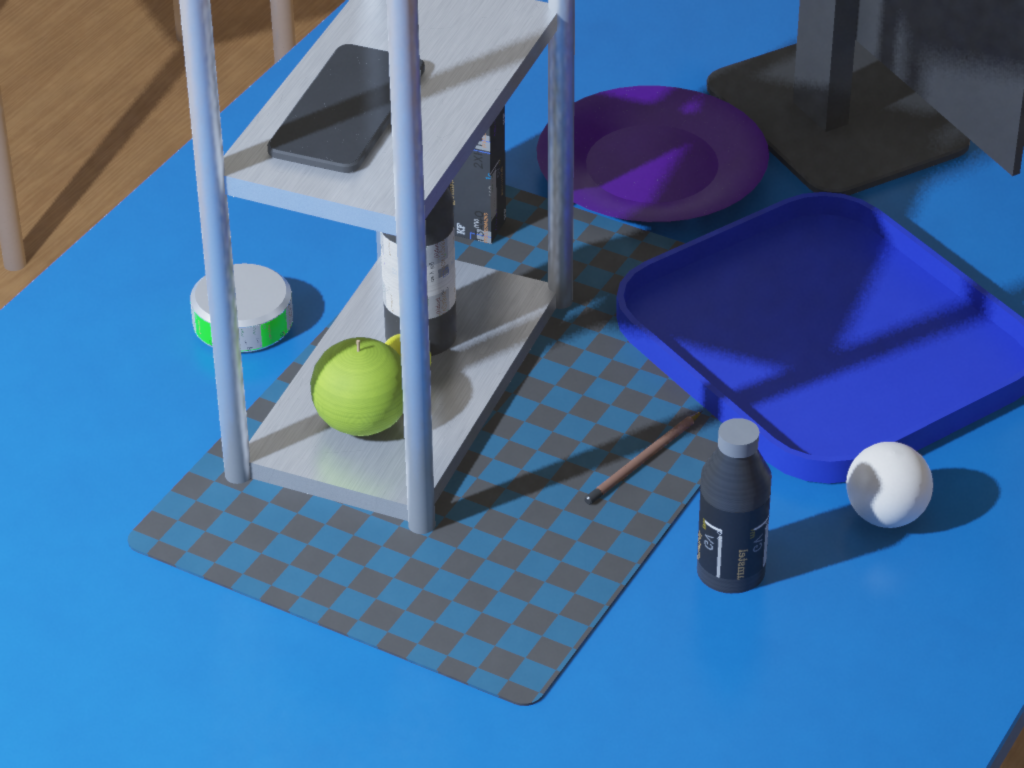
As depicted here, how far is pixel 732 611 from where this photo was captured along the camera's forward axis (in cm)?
220.3

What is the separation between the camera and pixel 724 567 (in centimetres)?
220.1

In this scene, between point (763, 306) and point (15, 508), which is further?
point (763, 306)

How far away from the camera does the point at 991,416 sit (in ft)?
7.782

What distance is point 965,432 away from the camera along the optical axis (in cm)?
235.7

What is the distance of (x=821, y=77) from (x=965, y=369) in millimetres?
362

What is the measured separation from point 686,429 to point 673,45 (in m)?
0.562

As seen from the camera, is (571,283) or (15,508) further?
(571,283)

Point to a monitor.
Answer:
(868, 107)

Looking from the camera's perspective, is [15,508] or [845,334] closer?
[15,508]

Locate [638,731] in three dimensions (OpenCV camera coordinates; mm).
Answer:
(92, 252, 2110)

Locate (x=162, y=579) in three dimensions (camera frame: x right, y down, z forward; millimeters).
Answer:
(-269, 150, 2234)

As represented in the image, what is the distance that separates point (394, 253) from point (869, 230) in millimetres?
462

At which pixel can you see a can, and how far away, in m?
(254, 307), 2.431 m

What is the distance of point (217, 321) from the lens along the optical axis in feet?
7.235

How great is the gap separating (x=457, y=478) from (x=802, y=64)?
59.0cm

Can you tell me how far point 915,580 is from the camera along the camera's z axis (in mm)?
2227

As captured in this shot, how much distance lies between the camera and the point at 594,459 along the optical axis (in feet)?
7.649

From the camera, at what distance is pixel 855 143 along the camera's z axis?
264.6 centimetres
